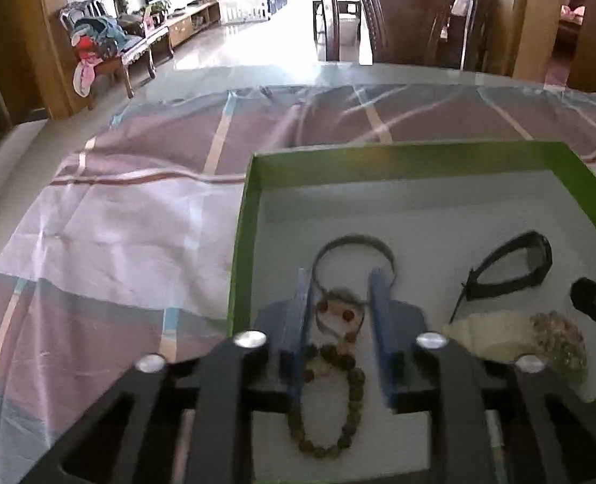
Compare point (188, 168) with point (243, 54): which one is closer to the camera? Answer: Going with point (188, 168).
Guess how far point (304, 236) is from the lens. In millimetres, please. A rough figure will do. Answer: That's 263 millimeters.
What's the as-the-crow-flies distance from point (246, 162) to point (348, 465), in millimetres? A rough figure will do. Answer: Looks like 297 millimeters.
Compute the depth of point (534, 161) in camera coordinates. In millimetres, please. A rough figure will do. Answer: 232 millimeters.
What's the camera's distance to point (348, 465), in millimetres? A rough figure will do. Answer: About 156 millimeters.
